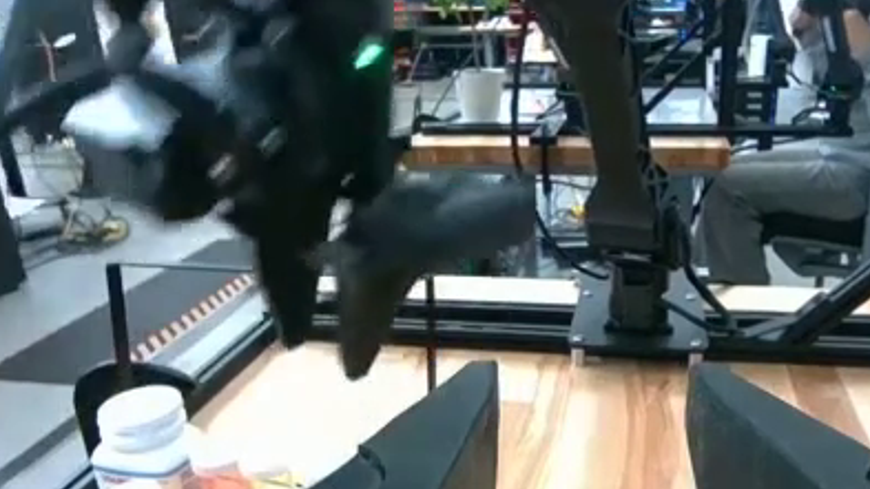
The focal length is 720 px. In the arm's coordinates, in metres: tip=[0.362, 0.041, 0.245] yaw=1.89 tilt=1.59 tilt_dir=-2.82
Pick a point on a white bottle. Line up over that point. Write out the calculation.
White bottle: pixel (140, 452)
Going straight down, the gripper lands: below the picture
Error right in the picture: about -0.220 m
Error up in the picture: about 0.215 m
Picture right, in the arm's axes = (cos(yaw), sin(yaw)) = (cos(1.89), sin(1.89)) = (-0.314, 0.949)
Picture up, in the arm's axes = (-sin(yaw), cos(yaw)) = (-0.949, -0.314)
Move = error right * picture right + error up * picture up = -0.220 * (-0.314, 0.949) + 0.215 * (-0.949, -0.314) = (-0.135, -0.276) m
New position = tip + move = (0.362, 0.041) + (-0.135, -0.276) = (0.227, -0.235) m
Distance to move = sqrt((-0.135)^2 + (-0.276)^2) = 0.307 m
Lined up to begin with (within 0.02 m)? 0.307 >= 0.02, so no
